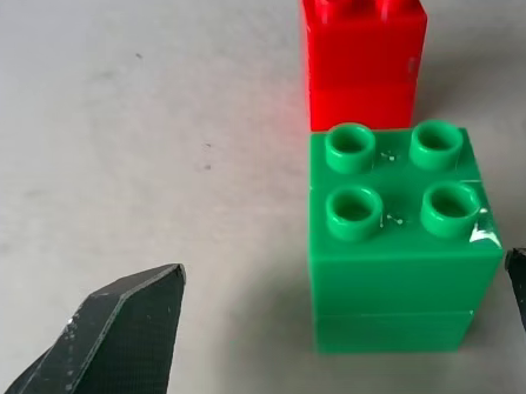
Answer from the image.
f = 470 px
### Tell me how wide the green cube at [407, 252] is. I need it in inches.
1.4 inches

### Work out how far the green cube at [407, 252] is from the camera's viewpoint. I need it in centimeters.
8.6 centimeters

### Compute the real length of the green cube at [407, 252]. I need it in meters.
0.052 meters

